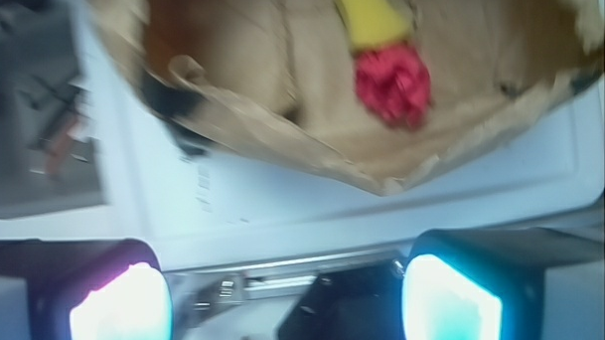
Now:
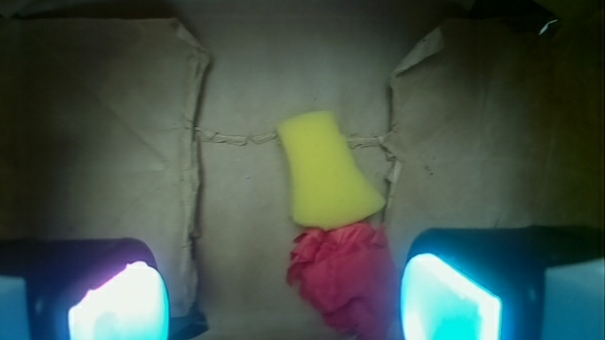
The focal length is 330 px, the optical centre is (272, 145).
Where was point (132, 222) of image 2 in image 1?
[248, 71]
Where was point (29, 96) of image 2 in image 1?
[173, 3]
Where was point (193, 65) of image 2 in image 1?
out of view
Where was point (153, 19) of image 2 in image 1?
out of view
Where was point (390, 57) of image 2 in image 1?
out of view
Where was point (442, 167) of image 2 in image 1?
[454, 9]
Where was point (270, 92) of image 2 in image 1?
out of view
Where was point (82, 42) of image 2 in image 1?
out of view
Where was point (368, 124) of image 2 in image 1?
out of view
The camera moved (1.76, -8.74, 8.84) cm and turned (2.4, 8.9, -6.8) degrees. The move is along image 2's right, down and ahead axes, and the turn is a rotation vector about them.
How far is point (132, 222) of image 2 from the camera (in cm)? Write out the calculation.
Match in image 1: (248, 71)
Lens distortion: small
Corrected for the turn = (248, 71) rotated by (-2.4, -8.9, 6.8) degrees = (204, 79)
Shift in y = 79 - 222 = -143 px
Pixels from centre = 79 - 145 = -66 px
Depth = (focal length * move down - pixels from centre * move ahead) / shift = (330 * (-8.74) - (-66) * 8.84) / (-143) = (-2884.2 - (-583.44)) / (-143) = -2300.76 / (-143) = 16.1 cm
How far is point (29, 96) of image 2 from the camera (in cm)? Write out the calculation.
Match in image 1: (173, 3)
Lens distortion: too large to triangulate
Depth by eye: about 15.5 cm
